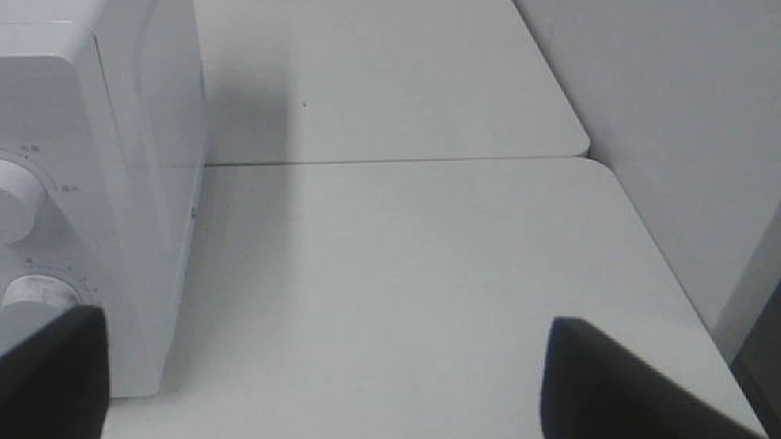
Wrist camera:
[INFO] planar end effector move to the microwave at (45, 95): Left by 11.5 centimetres, up by 0.1 centimetres.
[INFO] the microwave offset from fingertips along pointing direction: 18.5 centimetres.
